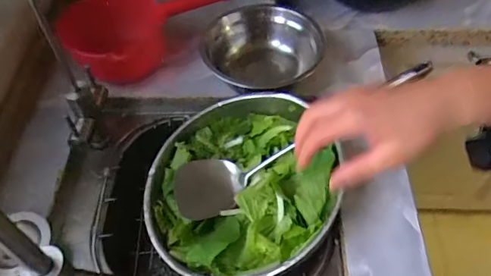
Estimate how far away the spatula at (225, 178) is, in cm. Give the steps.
Endpoints: (174, 180), (430, 71)
Real size ≈ 37.8 cm
Size in pixels = √((430 - 174)² + (180 - 71)²) = 278 px
Focal length ≈ 420 px
Distance from the camera = focal length × real size / size in pixels = 420 × 37.8 / 278 = 57.1 cm
